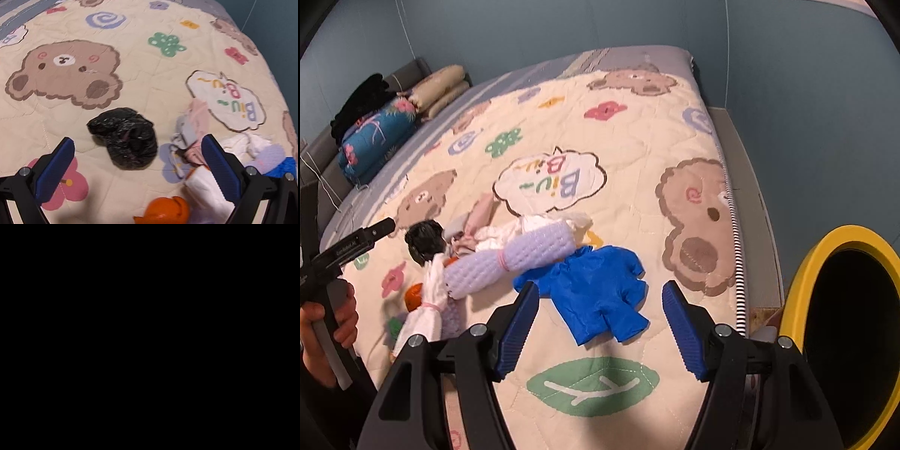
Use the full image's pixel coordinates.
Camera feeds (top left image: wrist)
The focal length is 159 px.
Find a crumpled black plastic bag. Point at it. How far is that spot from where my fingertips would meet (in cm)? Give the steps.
Where the fingertips would meet: at (137, 134), depth ≈ 13.1 cm
Crumpled black plastic bag: at (125, 137), depth ≈ 17.3 cm
Forward = object depth − fingertip depth = 17.3 − 13.1 = 4.2 cm
Right of the fingertips ≈ -1.4 cm
Down from the fingertips ≈ 1.5 cm
Straight-line distance = √(forward² + right² + down²) = √(4.2² + (-1.4)² + 1.5²) = 4.7 cm
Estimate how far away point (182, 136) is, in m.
0.200
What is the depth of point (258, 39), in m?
1.026
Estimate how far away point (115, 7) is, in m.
0.480
